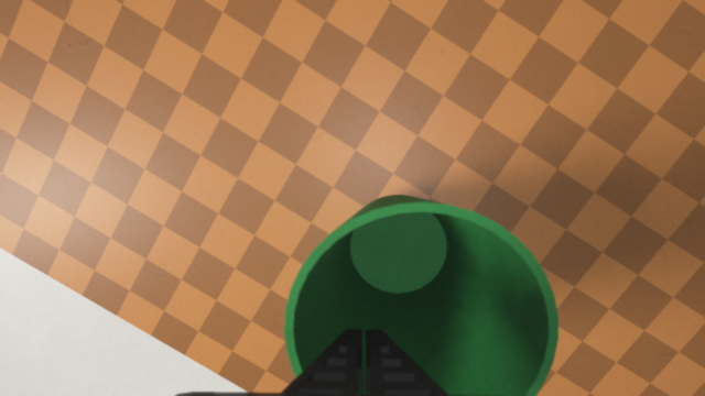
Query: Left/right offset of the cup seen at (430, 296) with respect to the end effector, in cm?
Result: 3.6 to the right
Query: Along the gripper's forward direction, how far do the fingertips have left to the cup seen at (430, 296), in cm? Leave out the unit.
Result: 6.5
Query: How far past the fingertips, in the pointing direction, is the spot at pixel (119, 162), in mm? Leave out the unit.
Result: 84
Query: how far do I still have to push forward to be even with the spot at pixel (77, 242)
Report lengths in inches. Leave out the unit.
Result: 3.4
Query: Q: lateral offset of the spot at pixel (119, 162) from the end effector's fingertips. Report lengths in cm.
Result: 14.3 to the left
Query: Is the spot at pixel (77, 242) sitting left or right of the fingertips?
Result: left
